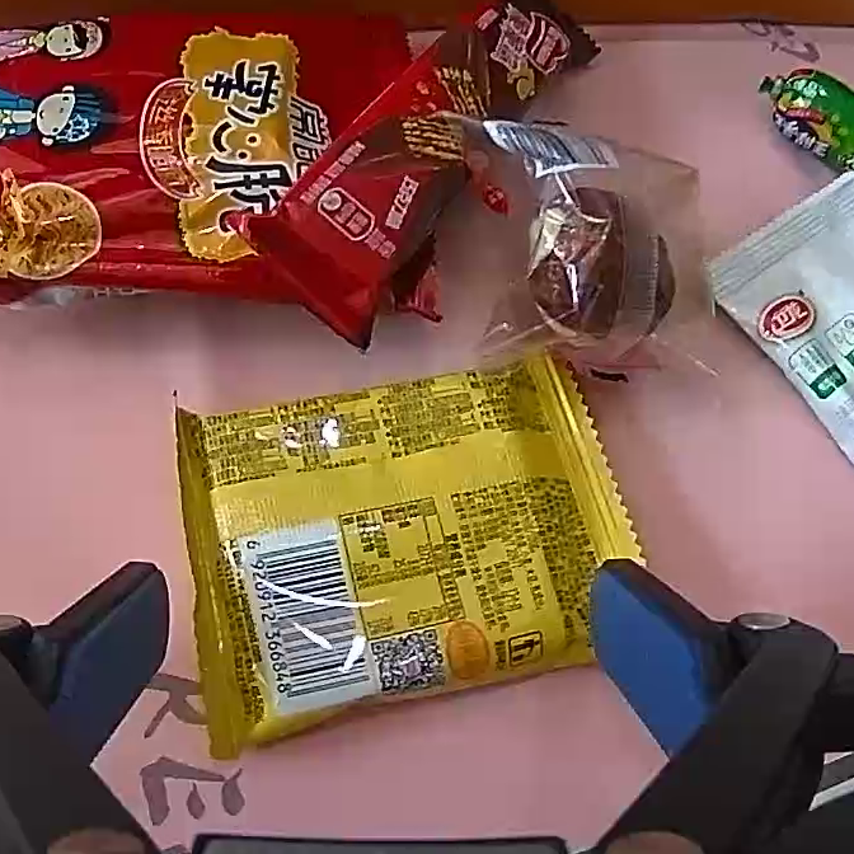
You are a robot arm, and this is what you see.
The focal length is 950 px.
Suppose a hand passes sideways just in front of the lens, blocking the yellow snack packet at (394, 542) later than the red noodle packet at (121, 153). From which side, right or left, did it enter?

left

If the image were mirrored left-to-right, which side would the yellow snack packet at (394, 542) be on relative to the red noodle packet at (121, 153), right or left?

left

